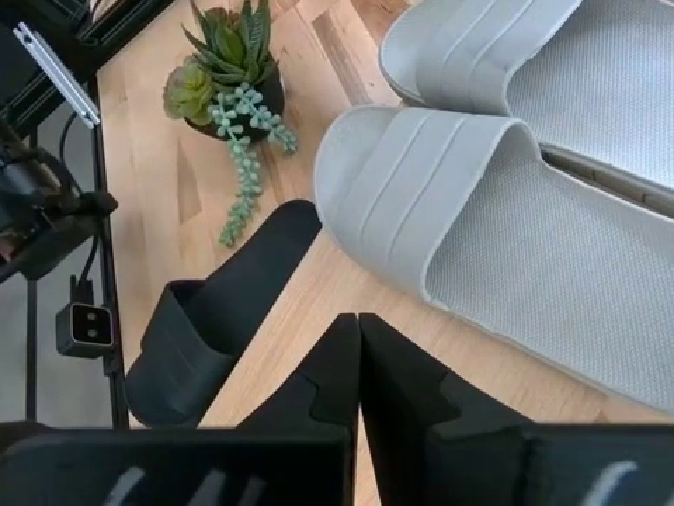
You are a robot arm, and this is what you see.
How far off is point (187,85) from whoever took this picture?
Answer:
15.9 inches
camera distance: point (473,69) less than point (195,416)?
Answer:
yep
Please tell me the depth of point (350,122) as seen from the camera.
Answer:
11.8 inches
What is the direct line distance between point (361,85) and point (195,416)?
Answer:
12.4 inches
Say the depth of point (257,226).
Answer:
16.4 inches
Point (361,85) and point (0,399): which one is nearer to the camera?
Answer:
point (361,85)
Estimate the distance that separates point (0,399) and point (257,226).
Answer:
96.9 inches
